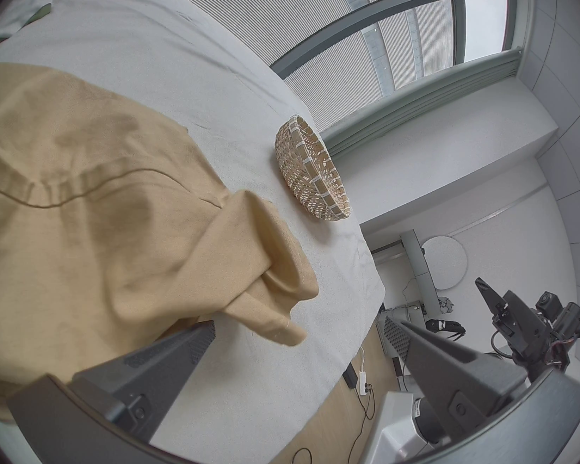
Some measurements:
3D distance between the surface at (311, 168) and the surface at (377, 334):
2.135 metres
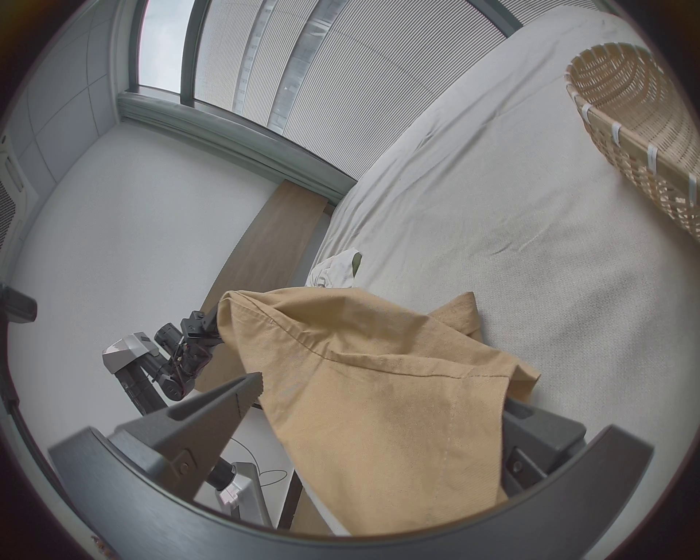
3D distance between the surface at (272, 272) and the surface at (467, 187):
1.049 metres
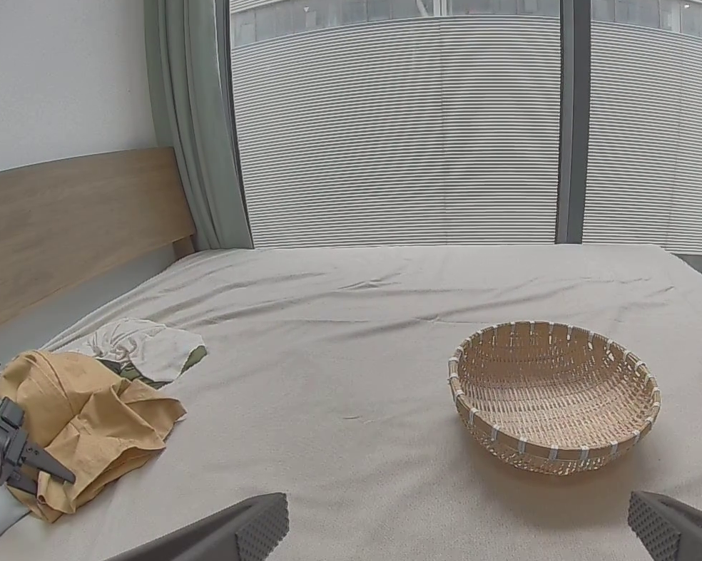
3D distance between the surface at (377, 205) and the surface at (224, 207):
0.656 metres
